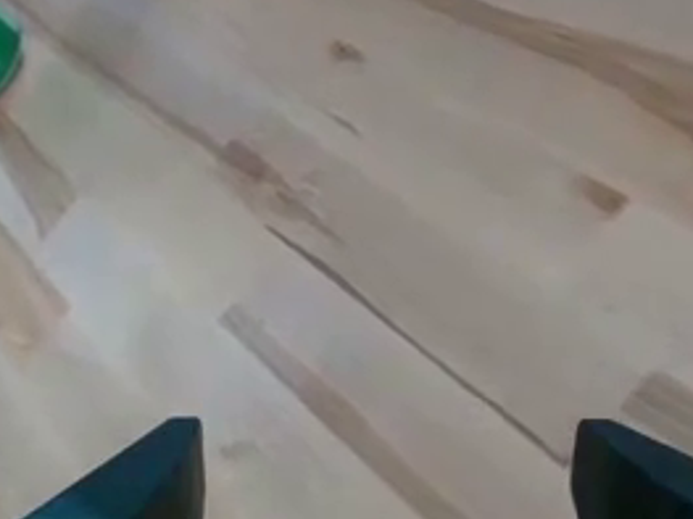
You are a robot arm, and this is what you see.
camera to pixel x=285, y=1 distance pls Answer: 42.8 cm.
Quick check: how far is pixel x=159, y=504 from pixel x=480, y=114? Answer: 28.5 cm.
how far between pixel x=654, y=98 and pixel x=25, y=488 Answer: 30.7 cm.
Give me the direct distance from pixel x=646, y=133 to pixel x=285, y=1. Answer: 19.9 cm.
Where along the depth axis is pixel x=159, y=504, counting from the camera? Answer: 8.1 cm.
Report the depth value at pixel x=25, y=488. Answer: 37.4 cm.
